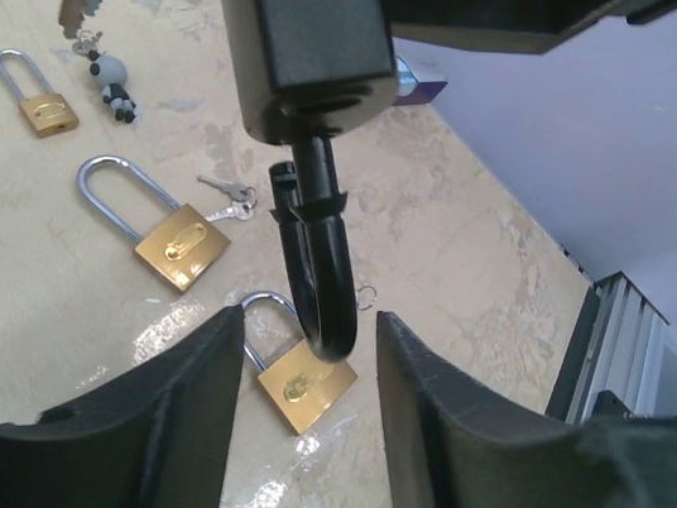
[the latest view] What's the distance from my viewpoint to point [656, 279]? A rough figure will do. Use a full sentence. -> Point [656, 279] has a depth from the camera of 644 millimeters.
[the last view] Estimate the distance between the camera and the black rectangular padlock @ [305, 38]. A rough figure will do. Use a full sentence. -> In camera coordinates, the black rectangular padlock @ [305, 38] has a depth of 64 millimeters.
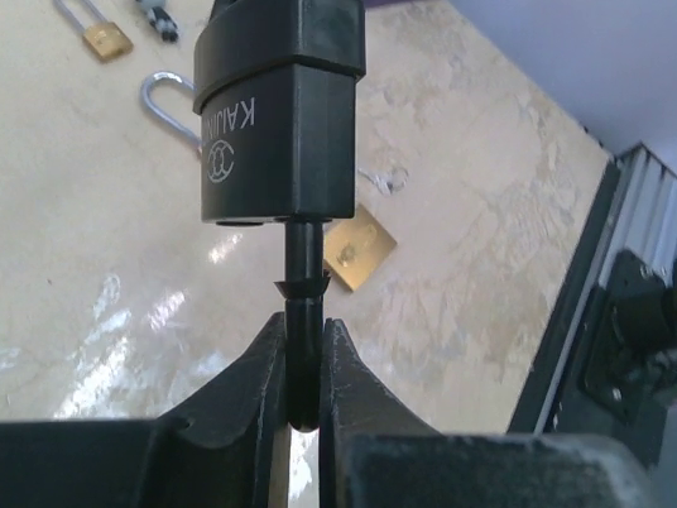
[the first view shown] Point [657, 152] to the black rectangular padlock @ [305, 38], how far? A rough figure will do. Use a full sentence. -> The estimated distance from the black rectangular padlock @ [305, 38] to point [657, 152] is 614 millimeters.
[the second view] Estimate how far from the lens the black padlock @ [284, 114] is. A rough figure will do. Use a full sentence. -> The z-distance from the camera to the black padlock @ [284, 114] is 98 millimeters.
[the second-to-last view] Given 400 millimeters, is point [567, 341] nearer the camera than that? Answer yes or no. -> no
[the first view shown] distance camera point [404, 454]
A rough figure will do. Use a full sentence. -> Relative to the camera, point [404, 454] sits at a depth of 95 millimeters.
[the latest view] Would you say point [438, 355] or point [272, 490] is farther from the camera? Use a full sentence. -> Of point [438, 355] and point [272, 490], the camera is farther from point [438, 355].
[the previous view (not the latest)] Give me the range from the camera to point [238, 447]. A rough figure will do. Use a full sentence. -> Point [238, 447] is at a depth of 326 millimeters.
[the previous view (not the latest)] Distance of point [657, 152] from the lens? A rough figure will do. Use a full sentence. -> The distance from the camera to point [657, 152] is 550 millimeters.
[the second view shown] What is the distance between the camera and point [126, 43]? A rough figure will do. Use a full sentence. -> Along the camera's viewing axis, point [126, 43] is 403 millimeters out.
